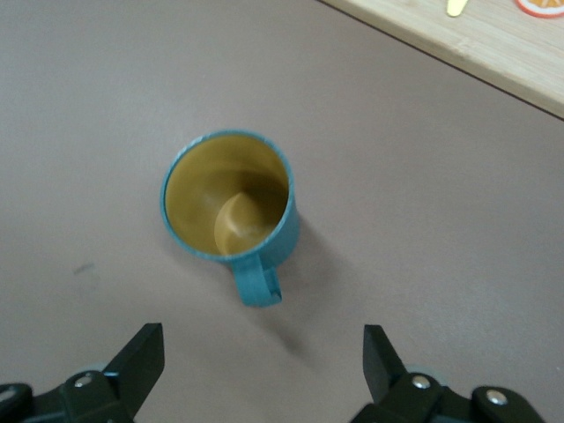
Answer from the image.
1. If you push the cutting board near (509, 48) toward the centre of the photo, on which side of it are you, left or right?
right
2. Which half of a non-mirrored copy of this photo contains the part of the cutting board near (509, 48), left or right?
right
